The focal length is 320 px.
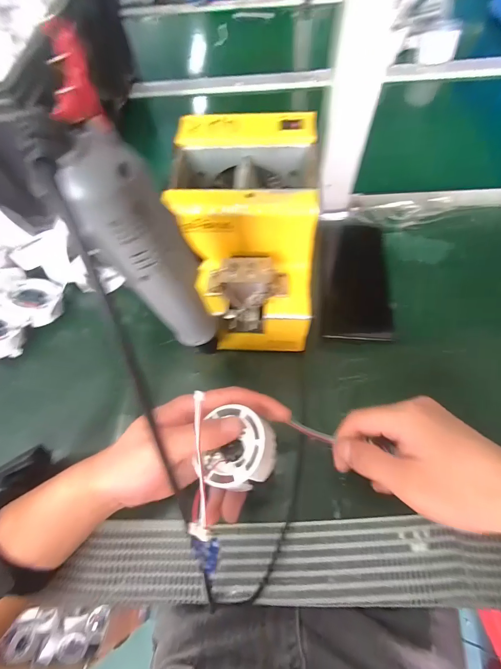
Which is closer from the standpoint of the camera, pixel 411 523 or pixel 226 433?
pixel 226 433

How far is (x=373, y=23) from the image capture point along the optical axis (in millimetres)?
259

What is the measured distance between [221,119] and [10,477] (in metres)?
0.355

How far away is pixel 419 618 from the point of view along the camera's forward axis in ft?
1.226

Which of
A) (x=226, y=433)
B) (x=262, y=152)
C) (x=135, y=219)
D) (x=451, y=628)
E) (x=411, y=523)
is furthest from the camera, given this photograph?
(x=451, y=628)

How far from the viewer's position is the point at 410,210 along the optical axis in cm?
41.4

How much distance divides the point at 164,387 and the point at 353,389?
0.200 meters

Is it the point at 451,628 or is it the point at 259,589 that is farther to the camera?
the point at 451,628

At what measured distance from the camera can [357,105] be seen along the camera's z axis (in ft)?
1.018

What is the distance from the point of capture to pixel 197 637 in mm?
387

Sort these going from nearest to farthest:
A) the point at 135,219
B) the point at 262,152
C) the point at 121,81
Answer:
the point at 135,219 → the point at 262,152 → the point at 121,81

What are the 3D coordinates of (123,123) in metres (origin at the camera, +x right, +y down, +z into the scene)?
(-0.236, -0.391, 0.604)

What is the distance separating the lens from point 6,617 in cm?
22.9

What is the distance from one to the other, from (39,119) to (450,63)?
2.294 ft

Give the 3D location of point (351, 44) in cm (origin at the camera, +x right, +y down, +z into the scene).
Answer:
(8.6, -24.5, 27.4)

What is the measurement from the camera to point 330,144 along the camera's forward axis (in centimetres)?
34.6

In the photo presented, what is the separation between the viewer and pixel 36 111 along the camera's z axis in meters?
0.348

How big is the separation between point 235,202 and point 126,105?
511 millimetres

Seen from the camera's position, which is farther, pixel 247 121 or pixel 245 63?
pixel 245 63

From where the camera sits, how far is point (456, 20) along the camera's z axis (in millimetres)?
720

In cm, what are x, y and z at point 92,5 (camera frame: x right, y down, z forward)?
(-24.5, -51.1, 50.5)

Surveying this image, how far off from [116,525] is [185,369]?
0.514 feet

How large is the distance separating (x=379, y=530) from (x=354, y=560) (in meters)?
0.031
